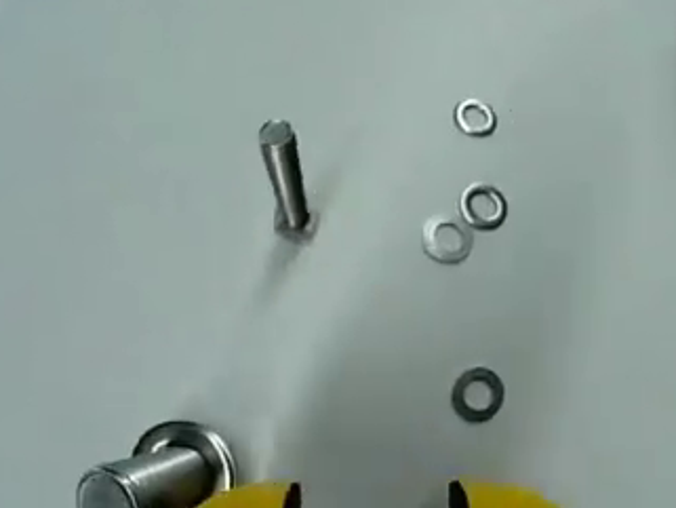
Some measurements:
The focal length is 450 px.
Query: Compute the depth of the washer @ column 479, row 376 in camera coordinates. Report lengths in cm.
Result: 15.5 cm.
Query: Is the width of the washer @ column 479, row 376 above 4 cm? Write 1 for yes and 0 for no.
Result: 0
